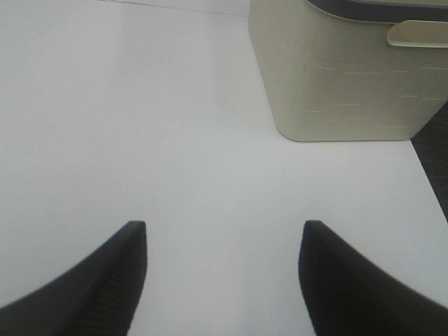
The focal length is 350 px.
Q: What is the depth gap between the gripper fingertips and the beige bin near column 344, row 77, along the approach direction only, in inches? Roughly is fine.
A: Approx. 11 inches.
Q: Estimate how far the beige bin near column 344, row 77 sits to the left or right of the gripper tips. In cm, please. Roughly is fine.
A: Right by 14 centimeters.
